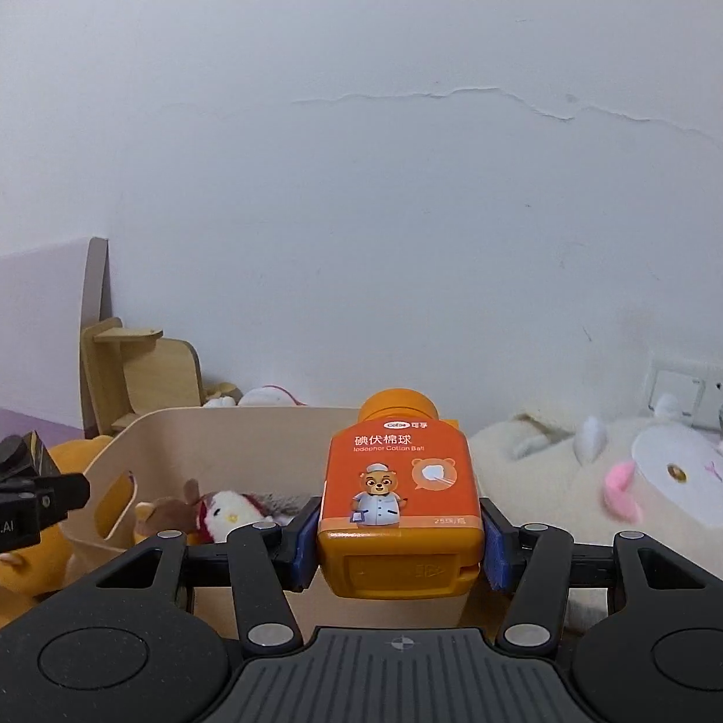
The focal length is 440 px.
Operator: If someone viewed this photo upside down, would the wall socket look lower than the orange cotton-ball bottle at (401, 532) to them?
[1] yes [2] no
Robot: 1
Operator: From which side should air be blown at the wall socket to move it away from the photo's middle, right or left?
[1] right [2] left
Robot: 2
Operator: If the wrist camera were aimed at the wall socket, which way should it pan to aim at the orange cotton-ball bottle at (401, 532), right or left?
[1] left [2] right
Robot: 1
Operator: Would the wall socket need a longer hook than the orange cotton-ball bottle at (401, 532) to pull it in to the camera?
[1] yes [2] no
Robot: 1
